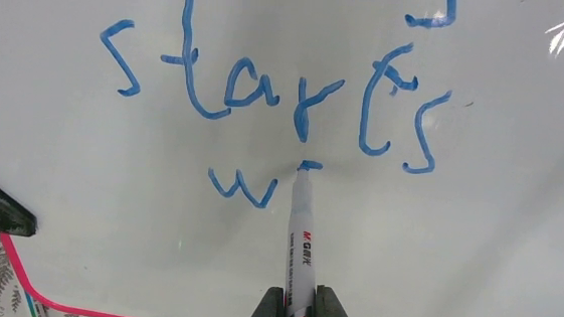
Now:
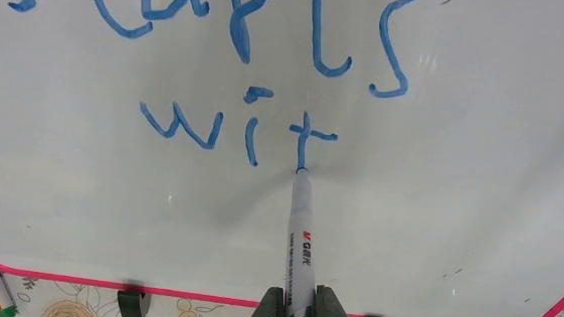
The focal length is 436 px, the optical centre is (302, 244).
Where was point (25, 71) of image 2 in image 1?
[117, 140]
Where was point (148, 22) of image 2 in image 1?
[228, 108]
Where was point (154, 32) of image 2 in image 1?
[231, 115]
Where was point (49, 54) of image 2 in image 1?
[141, 128]
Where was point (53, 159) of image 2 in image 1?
[123, 210]
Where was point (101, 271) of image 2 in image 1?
[140, 311]
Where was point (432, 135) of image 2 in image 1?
[453, 205]
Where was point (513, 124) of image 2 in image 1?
[520, 198]
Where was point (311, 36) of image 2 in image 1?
[359, 124]
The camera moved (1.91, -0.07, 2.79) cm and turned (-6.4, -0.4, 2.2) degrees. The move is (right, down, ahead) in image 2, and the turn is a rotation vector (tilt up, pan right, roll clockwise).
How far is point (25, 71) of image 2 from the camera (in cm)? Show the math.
In image 1: (117, 140)
Lens distortion: small
Without the rotation = (117, 140) rotated by (6.4, 0.4, -2.2) degrees = (110, 95)
Disparity in x = 110 − 25 = 85 px
Pixels from centre = 110 − 302 = -192 px
Depth = (focal length × move right − pixels from centre × move ahead) ÷ disparity = (436 × 1.91 − (-192) × 2.79) ÷ 85 = (832.76 − (-535.68)) ÷ 85 = 1368.44 ÷ 85 = 16.1 cm
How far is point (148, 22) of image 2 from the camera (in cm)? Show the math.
In image 1: (228, 108)
Lens distortion: small
Without the rotation = (228, 108) rotated by (6.4, 0.4, -2.2) degrees = (222, 56)
Disparity in x = 222 − 148 = 74 px
Pixels from centre = 222 − 302 = -80 px
Depth = (focal length × move right − pixels from centre × move ahead) ÷ disparity = (436 × 1.91 − (-80) × 2.79) ÷ 74 = (832.76 − (-223.2)) ÷ 74 = 1055.96 ÷ 74 = 14.3 cm
